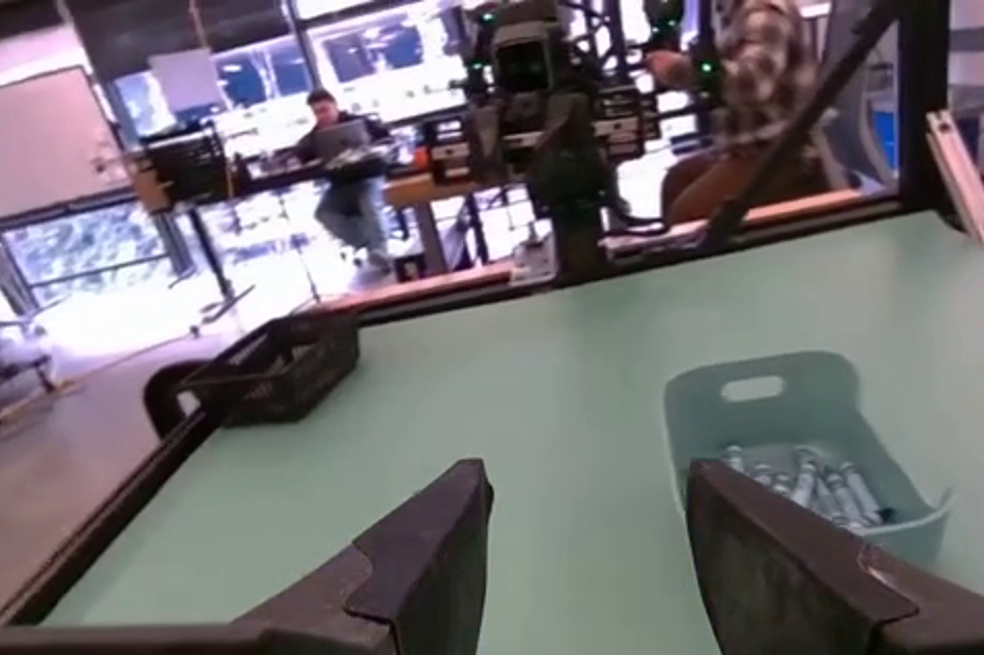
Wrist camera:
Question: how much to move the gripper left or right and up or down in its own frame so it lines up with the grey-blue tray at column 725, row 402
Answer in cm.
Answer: Right by 11 cm, down by 10 cm.

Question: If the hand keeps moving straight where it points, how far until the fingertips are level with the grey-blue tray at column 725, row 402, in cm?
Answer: 27 cm.

